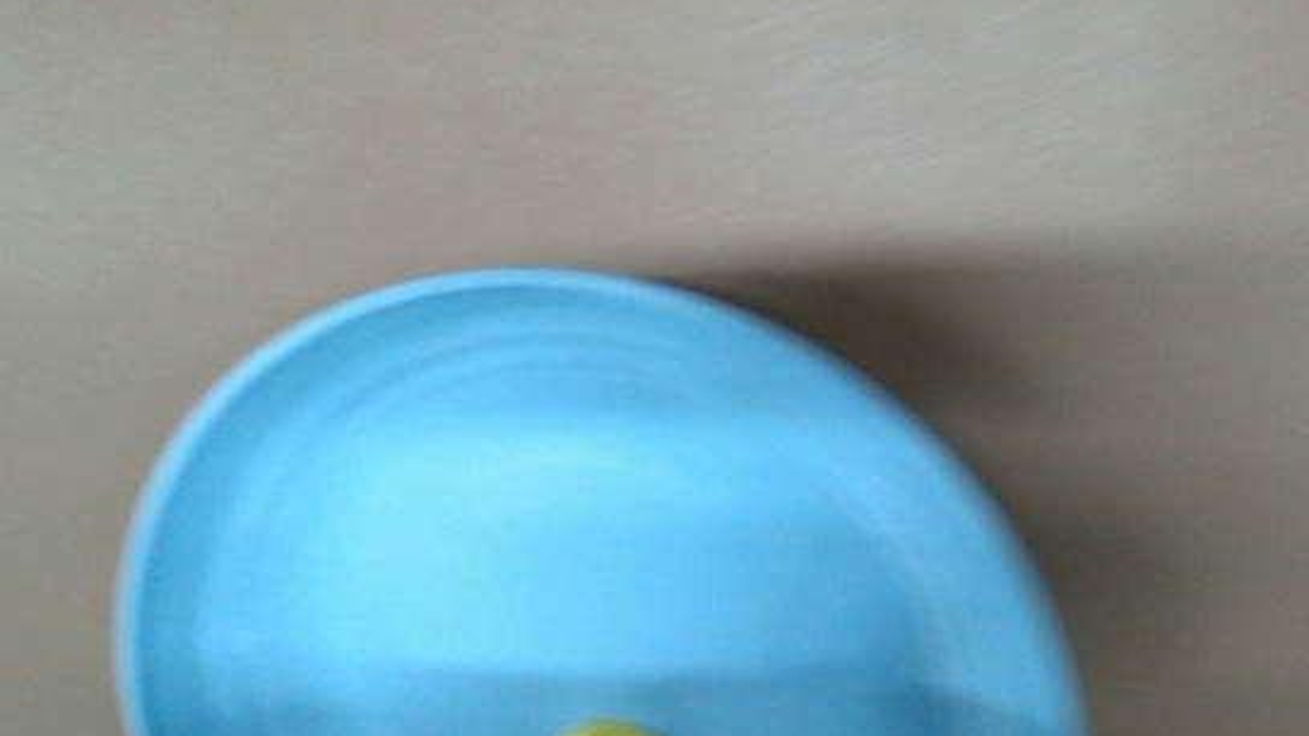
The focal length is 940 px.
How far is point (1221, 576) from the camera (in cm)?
18.0
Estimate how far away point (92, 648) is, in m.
0.236
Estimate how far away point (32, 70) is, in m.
0.194
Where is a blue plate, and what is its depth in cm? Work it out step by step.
Position in the image: (492, 511)
Edge pixels: (119, 603), (1050, 610)
Size in pixels = sqrt((1050 - 119)^2 + (610 - 603)^2) = 931 px
Actual size ≈ 18.9 cm
Depth = focal length * actual size / size in pixels = 940 * 18.9 / 931 = 19.1 cm
